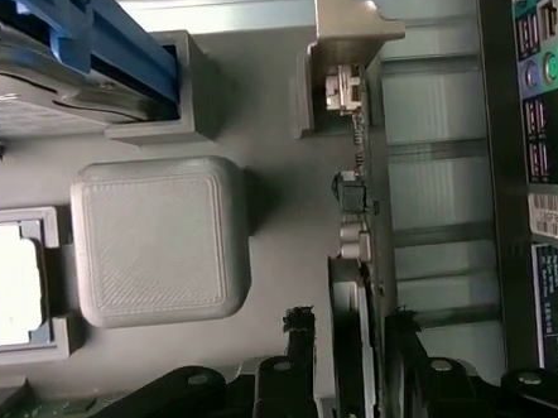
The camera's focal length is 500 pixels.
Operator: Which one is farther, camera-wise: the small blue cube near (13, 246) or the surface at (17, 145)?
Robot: I can't answer that: there isn't a small blue cube in the photo.
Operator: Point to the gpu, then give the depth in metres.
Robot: (356, 190), 0.151 meters
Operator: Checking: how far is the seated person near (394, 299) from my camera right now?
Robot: I'd need a view that shows the seated person, and this one doesn't.
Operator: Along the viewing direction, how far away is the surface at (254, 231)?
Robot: Roughly 0.228 meters.
